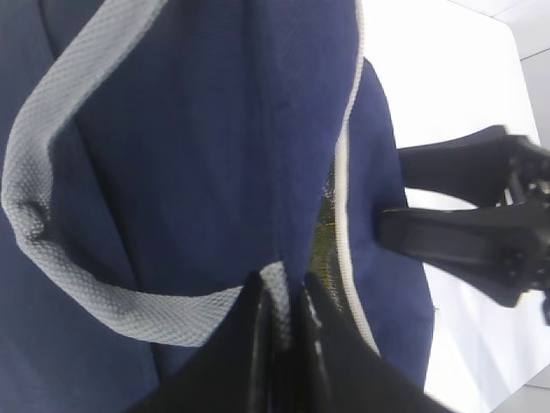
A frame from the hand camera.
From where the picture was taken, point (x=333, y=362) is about 0.074 meters away.
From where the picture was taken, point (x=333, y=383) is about 0.068 meters away.
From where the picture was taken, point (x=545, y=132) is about 0.804 meters away.
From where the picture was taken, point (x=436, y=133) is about 0.562 meters away.
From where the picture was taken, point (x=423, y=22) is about 0.589 meters away.
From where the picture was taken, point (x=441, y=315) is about 0.504 meters away.
